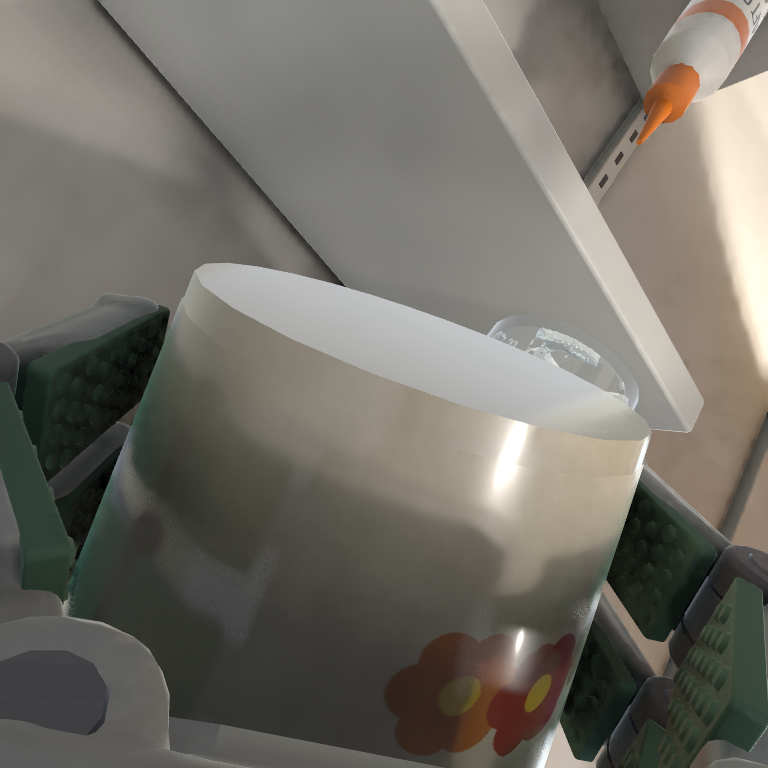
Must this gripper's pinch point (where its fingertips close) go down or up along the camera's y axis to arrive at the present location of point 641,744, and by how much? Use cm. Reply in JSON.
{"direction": "down", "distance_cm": 3.5}

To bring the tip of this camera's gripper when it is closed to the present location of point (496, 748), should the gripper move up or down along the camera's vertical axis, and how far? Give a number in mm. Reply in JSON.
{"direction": "down", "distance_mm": 29}

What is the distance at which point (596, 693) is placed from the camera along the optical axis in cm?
10.4

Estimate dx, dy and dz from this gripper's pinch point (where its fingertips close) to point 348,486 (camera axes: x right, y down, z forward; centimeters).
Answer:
(0.2, -1.0, -6.3)

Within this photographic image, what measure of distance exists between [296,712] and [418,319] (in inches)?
3.22

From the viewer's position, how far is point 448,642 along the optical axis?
6.9 cm

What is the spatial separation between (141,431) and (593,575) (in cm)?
7.1

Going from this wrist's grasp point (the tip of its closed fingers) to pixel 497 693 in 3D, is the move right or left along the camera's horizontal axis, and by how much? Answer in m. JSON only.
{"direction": "right", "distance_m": 0.021}

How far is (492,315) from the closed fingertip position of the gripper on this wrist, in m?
0.12

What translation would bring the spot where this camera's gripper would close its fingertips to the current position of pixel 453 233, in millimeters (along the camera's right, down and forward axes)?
(31, -77, 73)

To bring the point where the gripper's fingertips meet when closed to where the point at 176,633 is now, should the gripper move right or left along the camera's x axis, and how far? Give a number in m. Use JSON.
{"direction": "left", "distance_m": 0.021}

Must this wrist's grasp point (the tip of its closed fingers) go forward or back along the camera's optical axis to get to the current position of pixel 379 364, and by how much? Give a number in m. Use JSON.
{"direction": "back", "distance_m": 0.058}

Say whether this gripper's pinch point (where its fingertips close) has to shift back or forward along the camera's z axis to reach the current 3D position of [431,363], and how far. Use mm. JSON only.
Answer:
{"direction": "back", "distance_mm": 46}

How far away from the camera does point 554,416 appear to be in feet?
0.24

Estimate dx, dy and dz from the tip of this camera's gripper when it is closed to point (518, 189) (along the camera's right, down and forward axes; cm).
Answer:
(4.7, -8.1, 4.0)

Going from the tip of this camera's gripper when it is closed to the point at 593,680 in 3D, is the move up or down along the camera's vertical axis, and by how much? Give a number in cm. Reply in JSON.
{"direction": "down", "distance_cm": 3.5}

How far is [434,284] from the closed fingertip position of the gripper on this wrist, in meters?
0.13

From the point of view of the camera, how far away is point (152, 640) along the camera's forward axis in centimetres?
7.4

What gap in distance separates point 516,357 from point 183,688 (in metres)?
0.09

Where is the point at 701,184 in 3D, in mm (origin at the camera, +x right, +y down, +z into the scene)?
(292, -183, 505)
